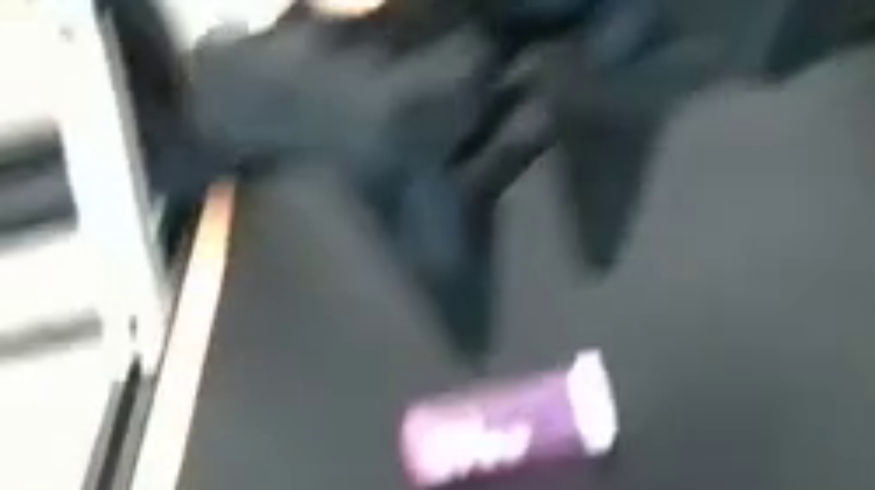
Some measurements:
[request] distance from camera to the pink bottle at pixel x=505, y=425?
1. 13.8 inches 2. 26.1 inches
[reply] 1
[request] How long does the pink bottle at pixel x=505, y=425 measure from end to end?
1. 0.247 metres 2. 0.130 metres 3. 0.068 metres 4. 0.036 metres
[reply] 3
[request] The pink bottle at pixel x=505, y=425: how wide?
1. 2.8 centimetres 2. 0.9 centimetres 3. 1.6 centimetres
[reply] 1
